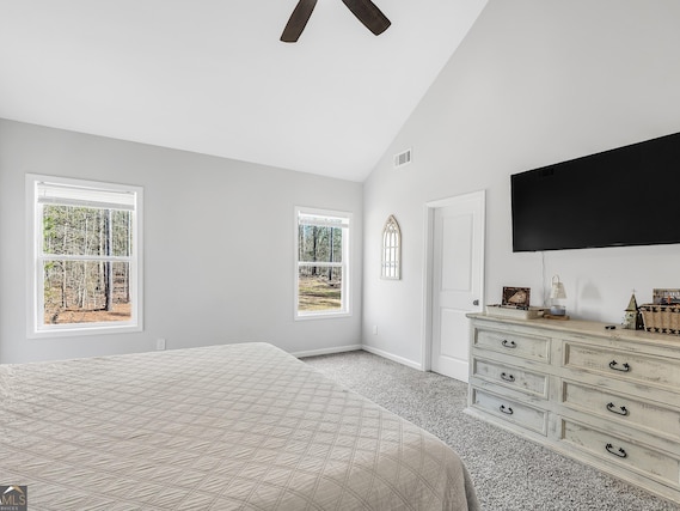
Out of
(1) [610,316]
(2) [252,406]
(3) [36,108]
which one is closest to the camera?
(2) [252,406]

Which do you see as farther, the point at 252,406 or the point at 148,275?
the point at 148,275

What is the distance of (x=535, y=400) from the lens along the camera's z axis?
250 centimetres

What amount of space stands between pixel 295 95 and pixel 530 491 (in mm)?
3844

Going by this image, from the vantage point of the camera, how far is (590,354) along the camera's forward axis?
2225mm

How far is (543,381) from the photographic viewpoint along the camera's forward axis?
8.09ft

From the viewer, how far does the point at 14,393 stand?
4.94 feet

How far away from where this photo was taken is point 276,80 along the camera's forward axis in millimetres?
3466

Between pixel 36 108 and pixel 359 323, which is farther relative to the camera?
pixel 359 323

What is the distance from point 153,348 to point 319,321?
208 cm

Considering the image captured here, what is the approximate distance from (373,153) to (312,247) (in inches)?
61.1

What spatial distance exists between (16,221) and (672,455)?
17.1 feet

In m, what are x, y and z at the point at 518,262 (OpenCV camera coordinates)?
(1.63, 0.06, 3.15)

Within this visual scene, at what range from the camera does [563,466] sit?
7.22ft

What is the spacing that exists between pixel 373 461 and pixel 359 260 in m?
4.11

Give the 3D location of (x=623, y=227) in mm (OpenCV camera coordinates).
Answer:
(1919, -187, 2350)

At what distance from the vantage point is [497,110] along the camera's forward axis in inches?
130

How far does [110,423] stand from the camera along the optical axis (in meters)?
1.26

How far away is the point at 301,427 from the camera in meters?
1.24

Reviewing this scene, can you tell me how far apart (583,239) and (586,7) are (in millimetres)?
1799

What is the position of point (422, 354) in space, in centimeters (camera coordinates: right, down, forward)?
(98, 118, 408)

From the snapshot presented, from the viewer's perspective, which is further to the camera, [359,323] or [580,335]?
[359,323]

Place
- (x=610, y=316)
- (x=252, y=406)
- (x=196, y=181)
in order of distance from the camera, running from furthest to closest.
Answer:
(x=196, y=181) > (x=610, y=316) > (x=252, y=406)
